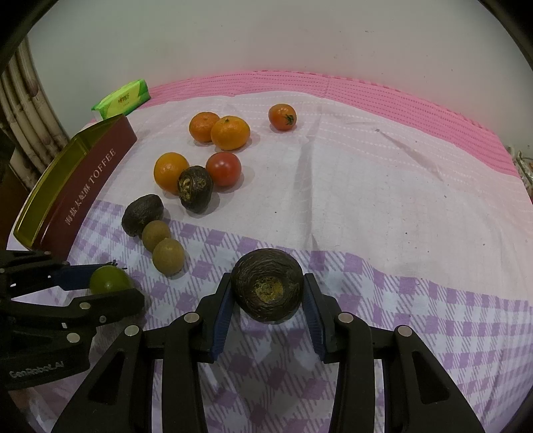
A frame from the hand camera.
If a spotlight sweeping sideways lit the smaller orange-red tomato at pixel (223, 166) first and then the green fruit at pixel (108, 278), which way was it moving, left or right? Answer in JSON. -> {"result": "left"}
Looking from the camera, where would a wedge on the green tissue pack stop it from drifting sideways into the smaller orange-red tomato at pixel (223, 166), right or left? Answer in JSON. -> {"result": "right"}
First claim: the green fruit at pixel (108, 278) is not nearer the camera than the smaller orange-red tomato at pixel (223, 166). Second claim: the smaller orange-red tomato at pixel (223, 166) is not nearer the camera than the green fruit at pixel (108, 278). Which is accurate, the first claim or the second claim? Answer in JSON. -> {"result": "the second claim"}
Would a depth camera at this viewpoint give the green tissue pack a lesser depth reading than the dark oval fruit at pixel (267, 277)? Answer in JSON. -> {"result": "no"}
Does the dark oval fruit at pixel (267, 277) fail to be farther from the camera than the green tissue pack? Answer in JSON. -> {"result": "yes"}
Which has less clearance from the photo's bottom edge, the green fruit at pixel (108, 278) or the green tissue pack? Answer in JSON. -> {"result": "the green fruit"}
